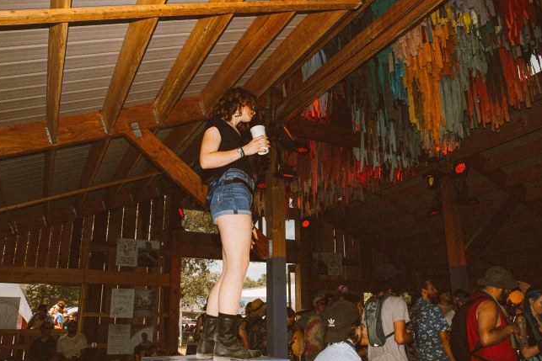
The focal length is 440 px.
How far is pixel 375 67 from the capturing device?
4604 millimetres

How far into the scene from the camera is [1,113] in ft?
13.0

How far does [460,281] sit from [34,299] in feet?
48.9

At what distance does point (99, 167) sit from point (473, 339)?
599cm

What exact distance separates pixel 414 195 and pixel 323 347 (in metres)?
6.22

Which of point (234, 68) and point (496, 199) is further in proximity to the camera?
point (496, 199)

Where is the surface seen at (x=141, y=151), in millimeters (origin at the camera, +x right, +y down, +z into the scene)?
(-1416, -323, 4788)

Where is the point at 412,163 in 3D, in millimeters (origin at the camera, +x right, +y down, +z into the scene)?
(2282, -272, 7003)

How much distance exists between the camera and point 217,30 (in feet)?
10.7

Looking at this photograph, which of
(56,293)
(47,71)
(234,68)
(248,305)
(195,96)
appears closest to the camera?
(47,71)

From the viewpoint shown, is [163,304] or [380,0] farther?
[163,304]

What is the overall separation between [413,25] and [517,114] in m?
5.16

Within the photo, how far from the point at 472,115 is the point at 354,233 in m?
9.39

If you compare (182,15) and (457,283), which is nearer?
(182,15)

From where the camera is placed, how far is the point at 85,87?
157 inches

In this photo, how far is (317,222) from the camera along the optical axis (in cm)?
1345

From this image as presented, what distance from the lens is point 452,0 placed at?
12.2ft

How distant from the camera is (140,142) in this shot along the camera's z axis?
471cm

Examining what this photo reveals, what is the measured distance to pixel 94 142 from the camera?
231 inches

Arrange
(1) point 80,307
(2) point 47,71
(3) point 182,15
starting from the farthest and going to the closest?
(1) point 80,307 > (2) point 47,71 > (3) point 182,15

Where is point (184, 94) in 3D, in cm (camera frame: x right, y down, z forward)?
(-99, -98, 499)

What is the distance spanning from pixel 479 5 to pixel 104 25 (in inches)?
117

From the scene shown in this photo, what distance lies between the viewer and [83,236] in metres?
10.1
